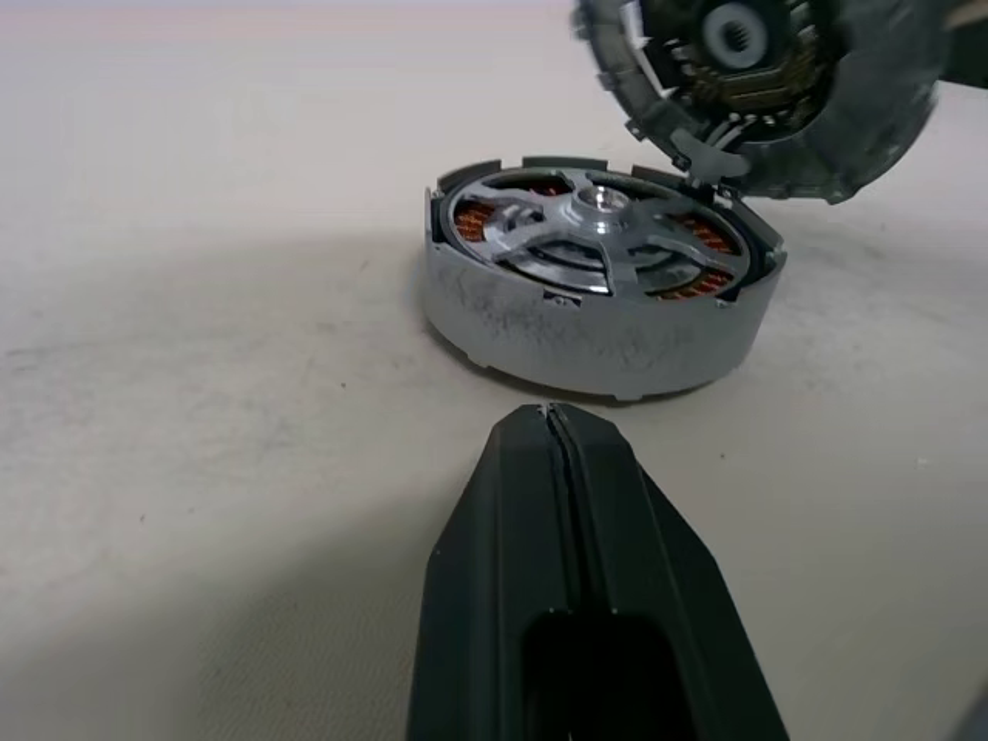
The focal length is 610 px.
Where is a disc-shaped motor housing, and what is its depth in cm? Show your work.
Position in the image: (578, 277)
Endpoints: (426, 248), (764, 307)
Size in the image = √((764 - 426)² + (307 - 248)²) = 343 px
Actual size ≈ 8.6 cm
Depth = focal length · actual size / size in the image = 610 · 8.6 / 343 = 15.3 cm
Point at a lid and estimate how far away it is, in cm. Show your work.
Position in the image: (777, 99)
Endpoints: (618, 101), (933, 101)
Size in the image = 933 - 618 = 315 px
Actual size ≈ 6.8 cm
Depth = focal length · actual size / size in the image = 610 · 6.8 / 315 = 13.2 cm
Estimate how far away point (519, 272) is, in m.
0.15
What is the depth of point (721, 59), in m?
0.14
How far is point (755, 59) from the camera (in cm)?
13.8
